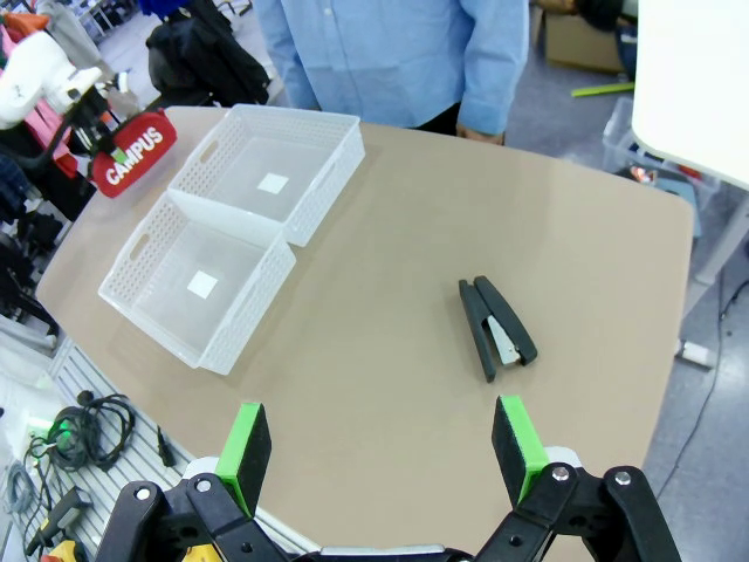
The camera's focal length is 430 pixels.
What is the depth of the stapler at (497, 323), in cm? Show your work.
Actual span ≈ 5.3 cm
Edge pixels: (472, 332), (516, 317)
Apparent span = sqrt((516 - 472)^2 + (332 - 317)^2) = 46 px
Depth = focal length * actual span / apparent span = 430 * 5.3 / 46 = 49.5 cm
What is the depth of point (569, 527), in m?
0.087
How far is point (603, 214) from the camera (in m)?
0.506
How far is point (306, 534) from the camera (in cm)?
42.6
